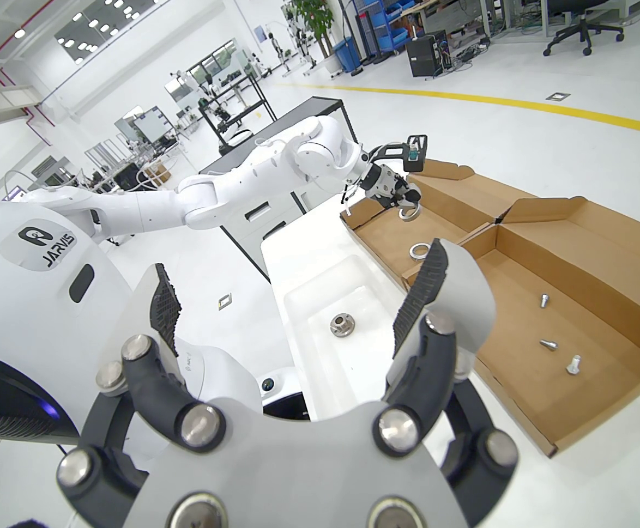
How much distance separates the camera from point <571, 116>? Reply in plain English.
Around 1.72 m.
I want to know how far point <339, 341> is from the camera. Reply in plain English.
Its depth is about 0.58 m.
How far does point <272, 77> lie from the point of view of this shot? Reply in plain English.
Estimated at 5.06 m.
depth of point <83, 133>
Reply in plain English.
Looks like 4.98 m.
